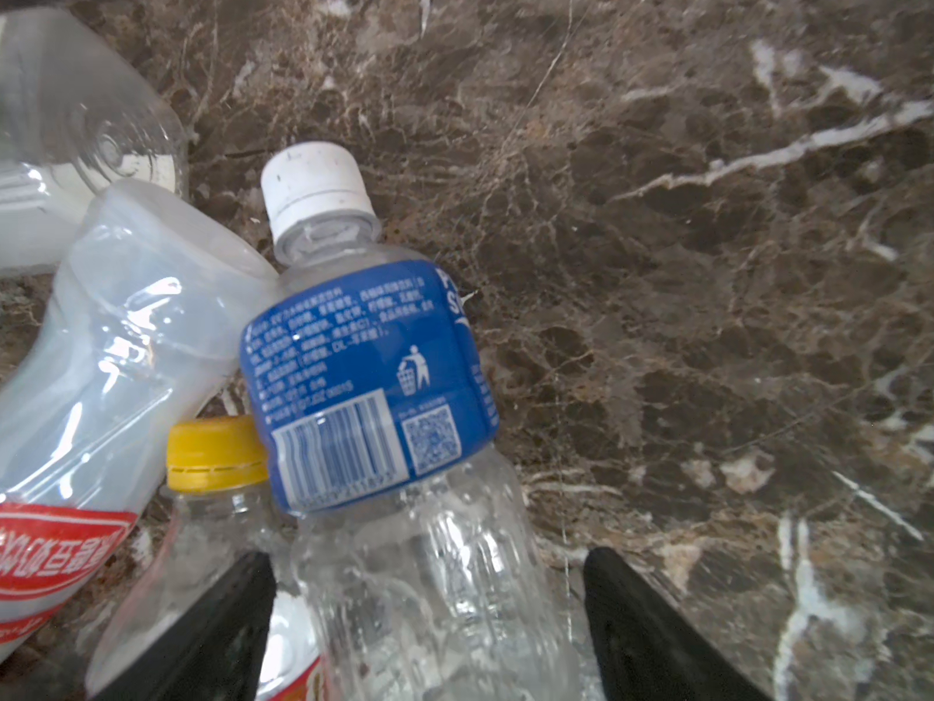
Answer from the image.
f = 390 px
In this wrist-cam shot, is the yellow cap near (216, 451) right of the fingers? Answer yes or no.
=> no
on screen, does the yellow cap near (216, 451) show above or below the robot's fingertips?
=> above
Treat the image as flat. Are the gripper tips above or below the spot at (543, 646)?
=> above
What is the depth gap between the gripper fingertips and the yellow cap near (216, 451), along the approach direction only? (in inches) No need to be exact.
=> ~1 in
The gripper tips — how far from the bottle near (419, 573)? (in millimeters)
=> ~8 mm
